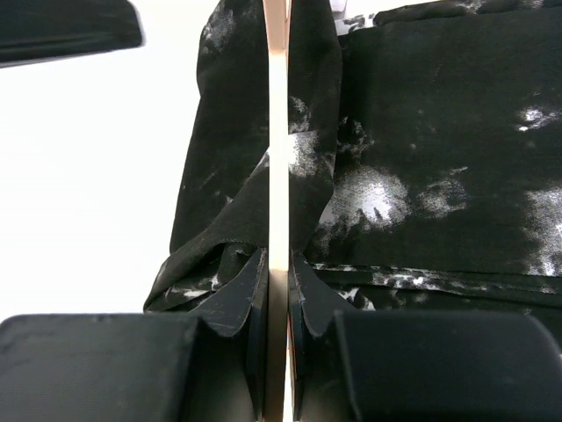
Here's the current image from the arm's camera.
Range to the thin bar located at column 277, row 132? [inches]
5.1
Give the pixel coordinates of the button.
not in this picture
